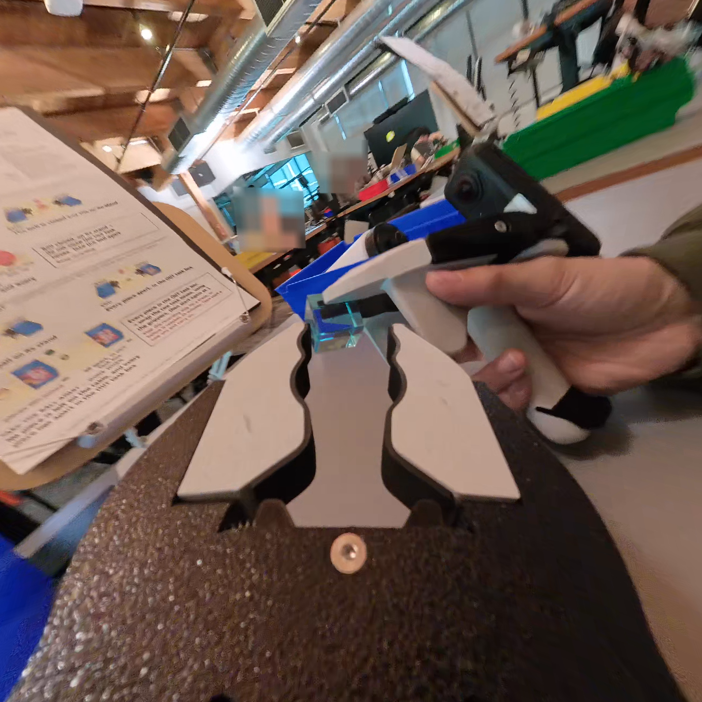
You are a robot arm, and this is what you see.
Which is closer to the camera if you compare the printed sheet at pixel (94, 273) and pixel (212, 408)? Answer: pixel (212, 408)
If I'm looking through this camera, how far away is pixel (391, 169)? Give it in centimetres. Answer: approx. 341.6cm
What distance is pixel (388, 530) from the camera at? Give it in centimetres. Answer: approx. 5.2cm
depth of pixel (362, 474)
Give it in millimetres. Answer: approx. 224mm
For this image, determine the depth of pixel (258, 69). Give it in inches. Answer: approx. 144.4in
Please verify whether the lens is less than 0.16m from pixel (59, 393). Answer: no
